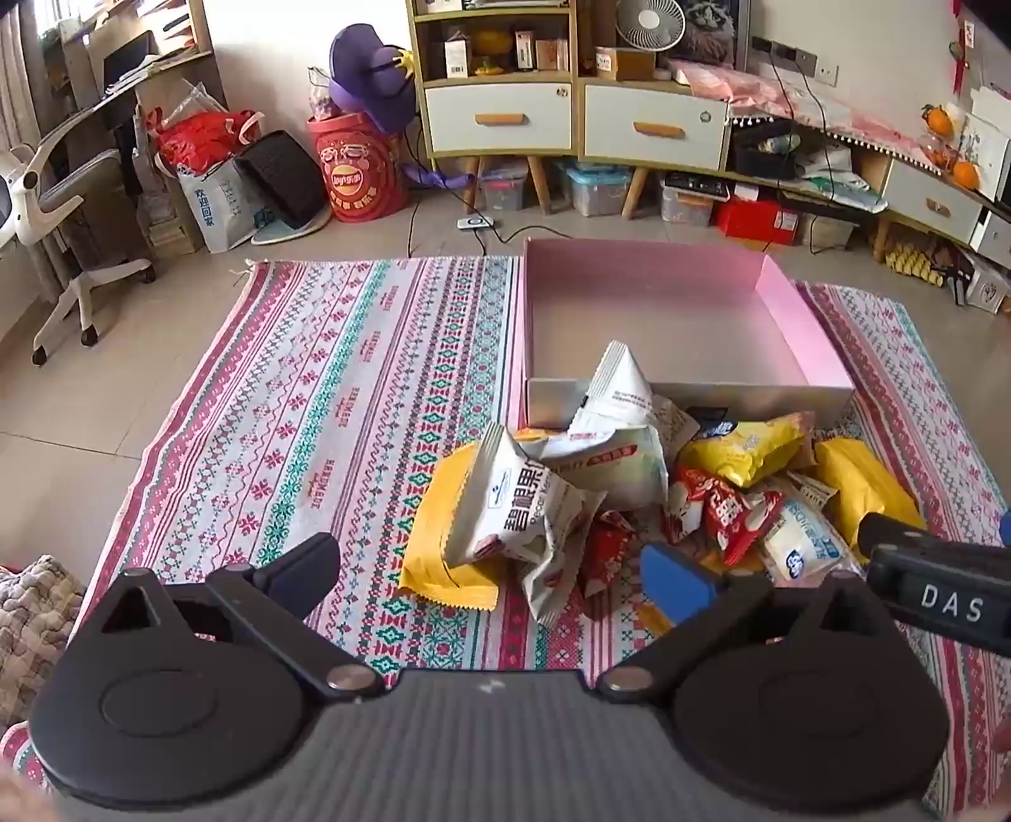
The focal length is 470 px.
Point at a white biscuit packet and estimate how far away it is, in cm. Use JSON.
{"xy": [517, 509], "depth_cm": 20.5}
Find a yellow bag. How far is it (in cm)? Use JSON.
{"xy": [745, 454], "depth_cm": 23.4}
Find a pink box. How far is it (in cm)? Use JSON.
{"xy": [714, 324], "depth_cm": 39.4}
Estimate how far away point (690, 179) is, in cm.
106.4
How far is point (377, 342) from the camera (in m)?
0.402
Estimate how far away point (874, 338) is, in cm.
37.9
